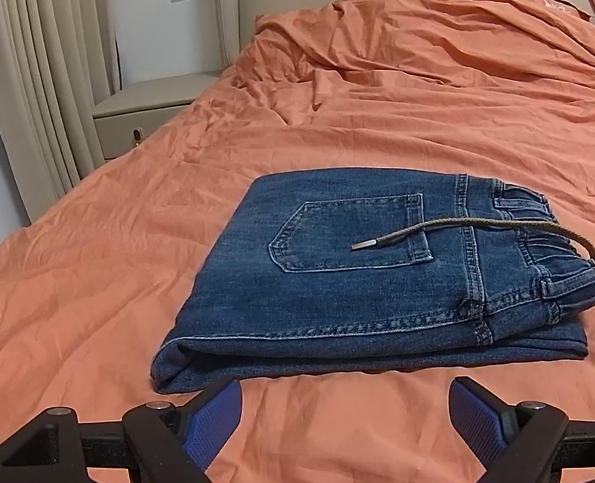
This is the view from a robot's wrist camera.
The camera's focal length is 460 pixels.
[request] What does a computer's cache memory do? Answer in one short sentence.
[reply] It keeps frequently used data close to the processor so it can be accessed quickly.
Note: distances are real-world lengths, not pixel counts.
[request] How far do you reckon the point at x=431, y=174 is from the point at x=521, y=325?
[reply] approx. 0.218 m
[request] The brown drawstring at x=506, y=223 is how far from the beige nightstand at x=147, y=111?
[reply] approx. 1.142 m
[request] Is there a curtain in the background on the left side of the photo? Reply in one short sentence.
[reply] Yes, a light-coloured curtain hangs on the left.
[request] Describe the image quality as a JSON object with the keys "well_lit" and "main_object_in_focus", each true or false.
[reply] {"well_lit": true, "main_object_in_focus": true}
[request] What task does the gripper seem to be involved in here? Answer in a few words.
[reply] Folding or handling clothing
